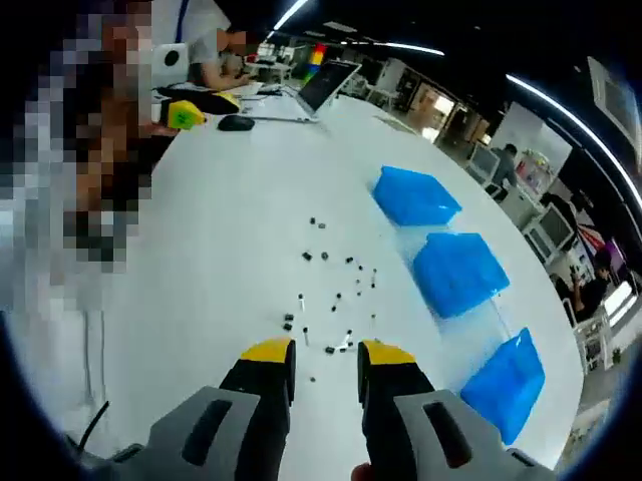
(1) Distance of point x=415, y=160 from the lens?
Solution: About 671 millimeters.
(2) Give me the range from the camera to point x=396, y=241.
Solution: About 331 millimeters.
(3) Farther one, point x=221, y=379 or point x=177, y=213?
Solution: Point x=177, y=213.
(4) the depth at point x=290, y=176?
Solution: About 370 millimeters.
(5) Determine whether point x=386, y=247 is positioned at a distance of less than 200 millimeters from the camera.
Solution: No.
